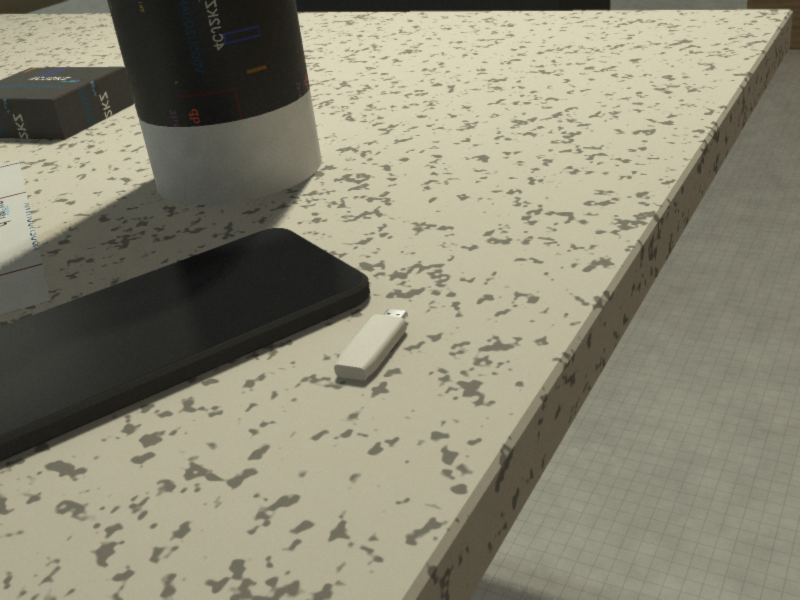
Checking the plug at <371, 345> against pixel <747, 117>, the farther from the camera turns out to be pixel <747, 117>.
Of pixel <266, 76> and the box at <60, 100>, the camera is closer to pixel <266, 76>.
Pixel <274, 239> sits 381 mm from the camera.
